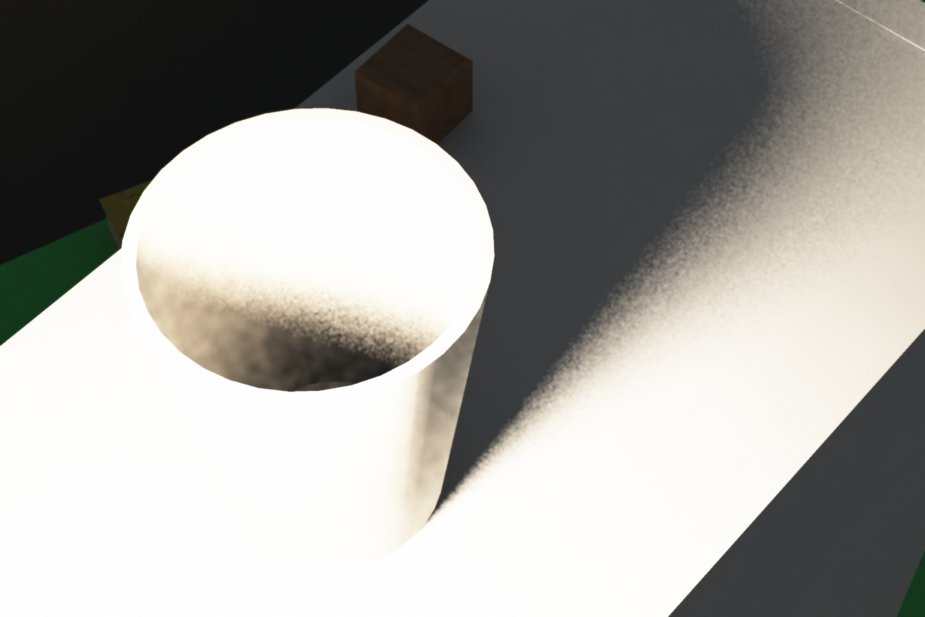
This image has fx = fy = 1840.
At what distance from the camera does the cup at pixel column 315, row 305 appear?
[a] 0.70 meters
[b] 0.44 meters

[b] 0.44 meters

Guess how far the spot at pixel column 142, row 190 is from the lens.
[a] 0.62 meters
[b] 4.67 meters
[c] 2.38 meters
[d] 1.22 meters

[d] 1.22 meters

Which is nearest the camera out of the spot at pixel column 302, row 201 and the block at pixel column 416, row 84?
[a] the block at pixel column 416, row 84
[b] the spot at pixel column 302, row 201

[b] the spot at pixel column 302, row 201

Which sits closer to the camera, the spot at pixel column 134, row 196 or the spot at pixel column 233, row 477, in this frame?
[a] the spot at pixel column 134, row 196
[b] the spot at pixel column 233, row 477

[b] the spot at pixel column 233, row 477

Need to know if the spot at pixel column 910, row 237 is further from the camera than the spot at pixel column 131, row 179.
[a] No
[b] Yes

[a] No

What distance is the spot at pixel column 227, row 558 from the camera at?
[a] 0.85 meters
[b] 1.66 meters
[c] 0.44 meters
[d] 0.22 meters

[c] 0.44 meters

